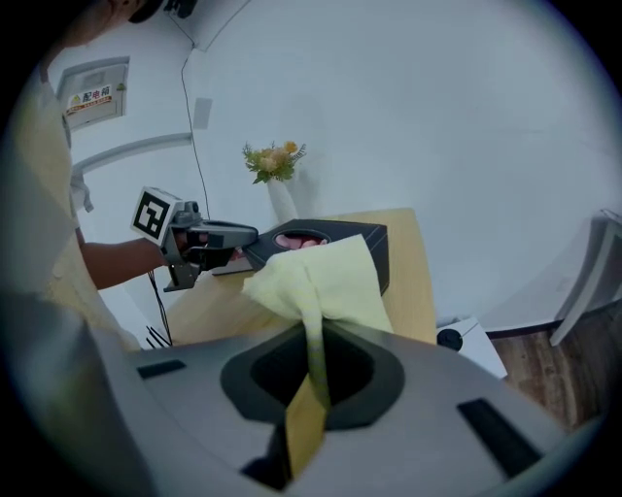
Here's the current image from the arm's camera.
[request] Given 0.9 metres, is the point at column 259, row 166 nearer the camera than that?
[reply] yes
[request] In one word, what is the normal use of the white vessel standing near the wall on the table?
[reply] Decoration
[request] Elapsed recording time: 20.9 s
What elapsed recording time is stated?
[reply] 20.9 seconds
[request] What's the range from the camera to the point at column 317, row 139? [metres]
[reply] 0.467 metres
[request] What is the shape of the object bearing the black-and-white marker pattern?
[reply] The object bearing the marker pattern is shaped like a cube.
[request] The point at column 295, row 232 is how far from the camera? [metres]
[reply] 0.230 metres
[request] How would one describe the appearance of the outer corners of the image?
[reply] Dark, with heavy vignetting
[request] Which of the two, the spot at column 321, row 281 or the point at column 402, row 308, is further from the camera?
[reply] the point at column 402, row 308
